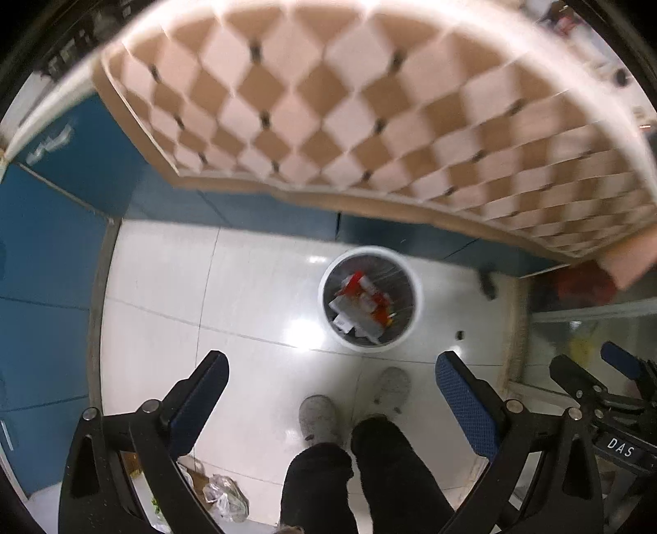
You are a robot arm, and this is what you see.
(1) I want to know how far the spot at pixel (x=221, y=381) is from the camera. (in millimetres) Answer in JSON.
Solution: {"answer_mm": 108}
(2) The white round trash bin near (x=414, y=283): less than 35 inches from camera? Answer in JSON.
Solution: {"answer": true}
